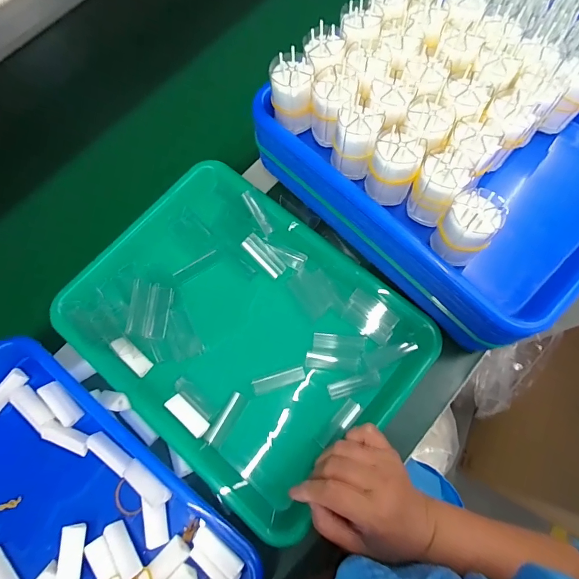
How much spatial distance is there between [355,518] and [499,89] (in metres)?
0.363

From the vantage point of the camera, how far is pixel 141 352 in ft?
1.293

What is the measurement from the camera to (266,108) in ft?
1.237

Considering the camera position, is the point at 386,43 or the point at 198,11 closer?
the point at 386,43

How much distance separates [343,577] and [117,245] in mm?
368

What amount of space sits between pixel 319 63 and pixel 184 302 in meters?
0.262

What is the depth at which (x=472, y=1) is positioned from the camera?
0.357m

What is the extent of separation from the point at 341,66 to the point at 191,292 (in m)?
0.259

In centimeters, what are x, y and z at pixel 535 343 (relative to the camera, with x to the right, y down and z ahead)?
(49.2, 10.7, 77.0)

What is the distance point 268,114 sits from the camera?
0.376 metres

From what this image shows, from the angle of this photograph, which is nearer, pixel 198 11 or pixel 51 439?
pixel 51 439

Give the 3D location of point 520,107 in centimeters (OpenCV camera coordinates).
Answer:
(18.7, -14.8, 31.2)

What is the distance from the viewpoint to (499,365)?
2.694ft

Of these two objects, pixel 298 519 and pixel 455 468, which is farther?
pixel 455 468

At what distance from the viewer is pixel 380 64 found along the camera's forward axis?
335 millimetres

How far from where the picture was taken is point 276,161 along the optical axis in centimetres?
39.9

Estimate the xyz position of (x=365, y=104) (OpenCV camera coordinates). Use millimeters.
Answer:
(64, -155, 322)

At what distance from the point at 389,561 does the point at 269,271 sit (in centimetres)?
27.8

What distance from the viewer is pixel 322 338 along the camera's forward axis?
15.58 inches

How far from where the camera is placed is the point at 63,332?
38.4 centimetres

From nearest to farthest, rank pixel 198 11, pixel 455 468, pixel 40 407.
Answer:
pixel 40 407 < pixel 455 468 < pixel 198 11

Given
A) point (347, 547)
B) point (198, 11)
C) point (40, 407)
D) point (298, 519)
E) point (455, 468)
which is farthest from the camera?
point (198, 11)

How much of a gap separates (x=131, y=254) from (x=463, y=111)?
353 millimetres
